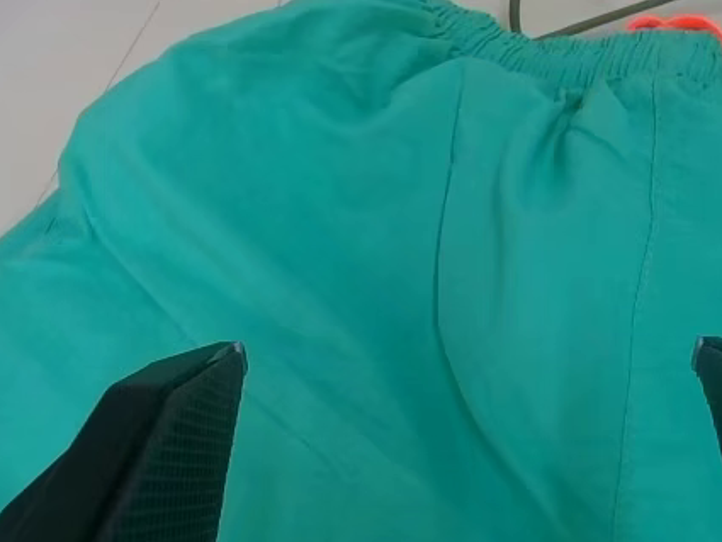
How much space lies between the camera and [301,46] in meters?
0.23

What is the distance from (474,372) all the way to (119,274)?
0.12 meters

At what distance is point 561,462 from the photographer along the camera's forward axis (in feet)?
0.51

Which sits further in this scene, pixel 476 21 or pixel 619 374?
pixel 476 21

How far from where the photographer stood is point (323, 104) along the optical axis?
23.1 cm

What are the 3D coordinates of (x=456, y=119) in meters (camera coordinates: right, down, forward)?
(0.030, -0.048, 0.213)

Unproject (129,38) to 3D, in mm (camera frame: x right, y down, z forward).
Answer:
(-121, -122, 368)

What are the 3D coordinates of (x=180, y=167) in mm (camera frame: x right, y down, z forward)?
(-57, -33, 223)

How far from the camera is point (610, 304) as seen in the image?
0.547 feet

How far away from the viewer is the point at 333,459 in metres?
0.18

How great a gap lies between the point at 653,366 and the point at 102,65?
312 millimetres

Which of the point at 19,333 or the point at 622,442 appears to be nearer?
the point at 622,442

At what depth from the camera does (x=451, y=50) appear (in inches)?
9.36

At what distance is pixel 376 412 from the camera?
17.9 centimetres

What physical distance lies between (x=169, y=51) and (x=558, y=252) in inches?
5.66

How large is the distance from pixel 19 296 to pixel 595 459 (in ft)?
0.61

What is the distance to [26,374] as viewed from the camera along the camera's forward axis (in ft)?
0.71

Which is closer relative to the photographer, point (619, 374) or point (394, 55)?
point (619, 374)

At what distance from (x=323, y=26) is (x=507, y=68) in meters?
0.06

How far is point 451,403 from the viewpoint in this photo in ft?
0.58

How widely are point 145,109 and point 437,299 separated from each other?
0.12 m
